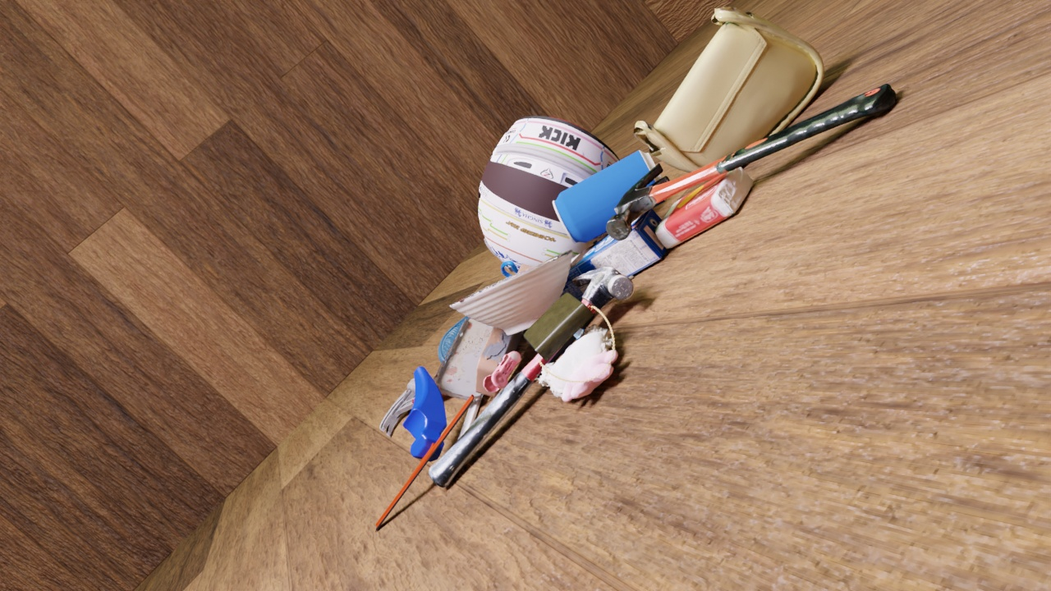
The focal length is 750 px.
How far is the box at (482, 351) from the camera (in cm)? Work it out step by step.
Opposite edges: (474, 315), (443, 393)
Physical size: about 12.2 cm
Size in pixels = sqrt((474 - 443)^2 + (393 - 315)^2) = 84 px
Depth = focal length * physical size / size in pixels = 750 * 12.2 / 84 = 108.9 cm
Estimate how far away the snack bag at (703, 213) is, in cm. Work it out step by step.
Opposite edges: (655, 234), (752, 181)
Physical size: about 13.7 cm
Size in pixels = sqrt((752 - 655)^2 + (234 - 181)^2) = 111 px
Depth = focal length * physical size / size in pixels = 750 * 13.7 / 111 = 92.6 cm
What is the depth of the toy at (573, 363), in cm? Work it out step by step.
Opposite edges: (551, 393), (613, 341)
Physical size: about 8.4 cm
Size in pixels = sqrt((613 - 551)^2 + (393 - 341)^2) = 81 px
Depth = focal length * physical size / size in pixels = 750 * 8.4 / 81 = 77.8 cm
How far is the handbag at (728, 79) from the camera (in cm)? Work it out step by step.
Opposite edges: (780, 27), (679, 170)
Physical size: about 23.5 cm
Size in pixels = sqrt((780 - 679)^2 + (170 - 27)^2) = 175 px
Depth = focal length * physical size / size in pixels = 750 * 23.5 / 175 = 100.7 cm
